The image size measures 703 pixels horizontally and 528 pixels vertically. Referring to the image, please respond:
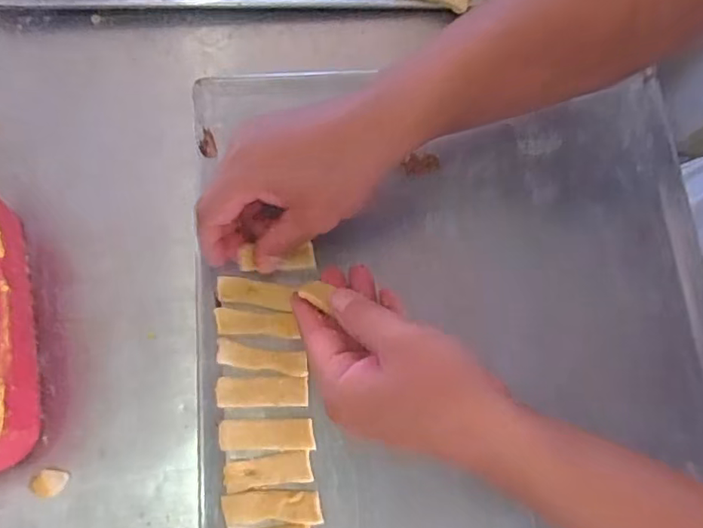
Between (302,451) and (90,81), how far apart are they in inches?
12.14

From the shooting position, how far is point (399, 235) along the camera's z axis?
1.320ft

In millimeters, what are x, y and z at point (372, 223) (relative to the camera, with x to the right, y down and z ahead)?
(14, -28, 402)

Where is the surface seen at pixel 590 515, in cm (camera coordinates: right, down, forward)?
(10.7, 11.5, 26.8)

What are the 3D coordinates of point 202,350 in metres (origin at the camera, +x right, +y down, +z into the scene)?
(-0.098, 0.056, 0.360)

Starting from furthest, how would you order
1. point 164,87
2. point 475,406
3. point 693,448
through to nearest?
point 164,87, point 693,448, point 475,406

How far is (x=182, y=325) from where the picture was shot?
1.203 ft

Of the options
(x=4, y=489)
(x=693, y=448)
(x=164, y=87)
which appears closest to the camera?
(x=4, y=489)

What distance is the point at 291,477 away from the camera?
33.7cm

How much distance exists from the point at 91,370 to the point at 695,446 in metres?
0.375

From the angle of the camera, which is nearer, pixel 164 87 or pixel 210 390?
pixel 210 390

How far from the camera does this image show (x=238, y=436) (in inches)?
13.39

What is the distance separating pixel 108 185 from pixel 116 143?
0.109 feet

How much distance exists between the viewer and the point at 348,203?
1.068ft

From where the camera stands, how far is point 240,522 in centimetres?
32.7

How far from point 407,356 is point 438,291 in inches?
5.06

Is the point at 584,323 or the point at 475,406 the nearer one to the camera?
the point at 475,406

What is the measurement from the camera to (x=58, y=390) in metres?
0.345

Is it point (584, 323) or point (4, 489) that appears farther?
point (584, 323)

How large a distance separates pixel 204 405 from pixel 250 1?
0.294 meters

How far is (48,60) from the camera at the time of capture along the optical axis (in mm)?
414

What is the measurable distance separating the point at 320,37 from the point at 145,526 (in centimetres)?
35.5

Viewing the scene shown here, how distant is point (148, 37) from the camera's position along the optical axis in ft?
1.387
